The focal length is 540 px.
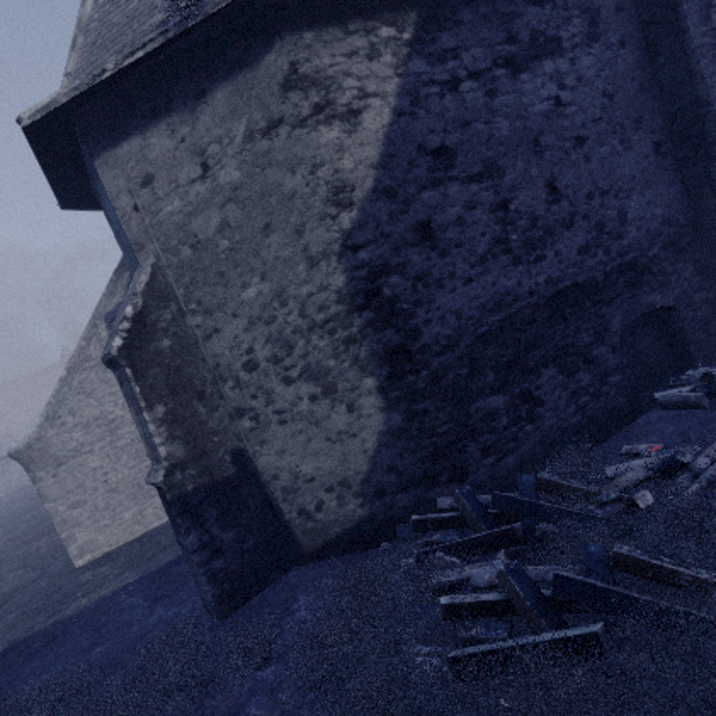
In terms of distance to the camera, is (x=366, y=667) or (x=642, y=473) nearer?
(x=366, y=667)

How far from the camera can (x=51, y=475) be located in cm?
1327

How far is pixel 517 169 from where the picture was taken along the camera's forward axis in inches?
311

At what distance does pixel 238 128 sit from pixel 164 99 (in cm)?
115

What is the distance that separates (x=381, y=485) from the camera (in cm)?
762

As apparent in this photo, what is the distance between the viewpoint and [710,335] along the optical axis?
9.41m

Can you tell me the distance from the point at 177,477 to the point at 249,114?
492 cm

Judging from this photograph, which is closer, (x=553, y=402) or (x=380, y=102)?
(x=380, y=102)

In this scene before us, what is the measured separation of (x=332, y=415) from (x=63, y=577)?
979 cm

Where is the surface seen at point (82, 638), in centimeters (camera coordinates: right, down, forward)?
(-462, 471, 891)

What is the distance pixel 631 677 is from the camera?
141 inches

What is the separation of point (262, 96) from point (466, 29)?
121 inches

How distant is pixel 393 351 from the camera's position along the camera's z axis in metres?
7.15

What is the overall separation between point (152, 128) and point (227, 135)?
1.13m

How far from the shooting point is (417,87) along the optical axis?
7353 mm

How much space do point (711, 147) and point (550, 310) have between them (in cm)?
390

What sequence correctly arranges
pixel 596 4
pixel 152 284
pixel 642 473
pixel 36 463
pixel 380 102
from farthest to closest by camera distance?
pixel 36 463, pixel 596 4, pixel 152 284, pixel 380 102, pixel 642 473

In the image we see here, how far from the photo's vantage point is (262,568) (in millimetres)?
8031

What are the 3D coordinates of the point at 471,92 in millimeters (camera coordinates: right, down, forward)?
(1570, -3659, 7670)

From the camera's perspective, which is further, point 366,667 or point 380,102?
point 380,102

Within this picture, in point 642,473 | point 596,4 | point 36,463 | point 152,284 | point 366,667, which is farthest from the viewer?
point 36,463

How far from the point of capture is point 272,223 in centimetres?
725

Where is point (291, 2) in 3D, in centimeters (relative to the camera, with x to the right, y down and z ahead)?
(-81, -432, 676)
